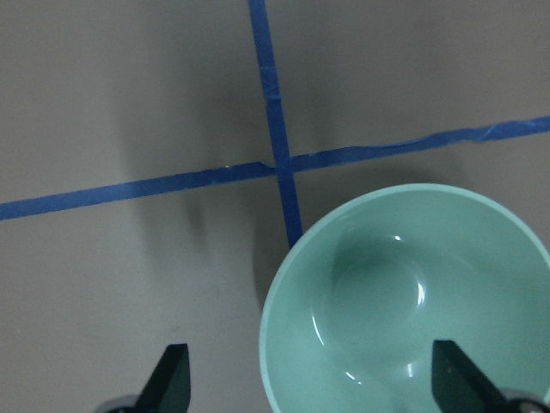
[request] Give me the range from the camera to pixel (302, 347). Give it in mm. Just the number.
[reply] 225
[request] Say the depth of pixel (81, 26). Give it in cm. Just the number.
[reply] 22.7
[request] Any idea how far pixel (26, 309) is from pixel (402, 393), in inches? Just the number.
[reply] 9.1
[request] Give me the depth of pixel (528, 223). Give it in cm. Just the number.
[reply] 25.8
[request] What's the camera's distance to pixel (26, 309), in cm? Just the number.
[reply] 24.0
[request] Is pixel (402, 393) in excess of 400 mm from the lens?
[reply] no
